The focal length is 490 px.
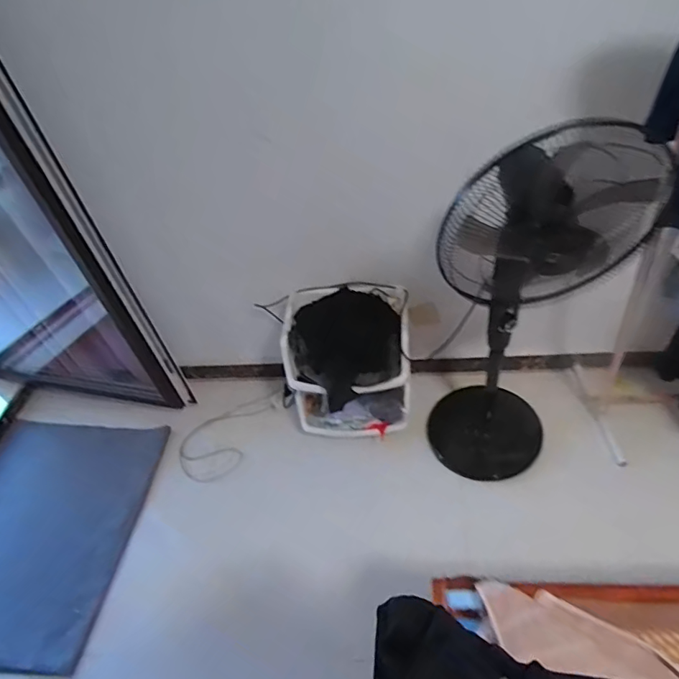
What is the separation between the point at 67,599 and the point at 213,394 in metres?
0.842

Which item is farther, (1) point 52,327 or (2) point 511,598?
(1) point 52,327

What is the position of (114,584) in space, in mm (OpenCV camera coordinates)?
(-722, 807, 1600)

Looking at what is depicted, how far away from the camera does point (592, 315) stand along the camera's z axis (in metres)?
1.638

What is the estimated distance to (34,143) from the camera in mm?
1158

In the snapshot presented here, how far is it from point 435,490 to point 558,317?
74.5 cm

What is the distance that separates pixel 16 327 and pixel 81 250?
1.406 metres

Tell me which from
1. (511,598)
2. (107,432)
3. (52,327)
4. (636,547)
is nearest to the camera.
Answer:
(511,598)

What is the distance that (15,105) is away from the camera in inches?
41.78

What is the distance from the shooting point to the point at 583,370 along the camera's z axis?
181.5cm

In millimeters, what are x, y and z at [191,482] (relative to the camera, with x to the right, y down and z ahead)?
(-529, 533, 1801)

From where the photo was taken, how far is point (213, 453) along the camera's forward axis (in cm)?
189.1

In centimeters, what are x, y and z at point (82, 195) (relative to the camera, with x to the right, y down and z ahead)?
(-63.2, -34.9, 131.2)

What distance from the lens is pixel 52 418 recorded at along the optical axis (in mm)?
2082

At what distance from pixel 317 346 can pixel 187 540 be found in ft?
2.771

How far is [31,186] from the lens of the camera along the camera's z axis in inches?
52.12

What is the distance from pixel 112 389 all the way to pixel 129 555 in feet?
2.230

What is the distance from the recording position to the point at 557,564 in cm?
144.1

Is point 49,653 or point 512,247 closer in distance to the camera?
point 512,247

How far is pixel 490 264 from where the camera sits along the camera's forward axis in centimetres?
112.9

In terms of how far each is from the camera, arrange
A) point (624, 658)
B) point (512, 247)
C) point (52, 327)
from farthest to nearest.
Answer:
point (52, 327)
point (512, 247)
point (624, 658)

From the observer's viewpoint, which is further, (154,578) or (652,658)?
(154,578)

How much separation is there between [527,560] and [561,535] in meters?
0.137
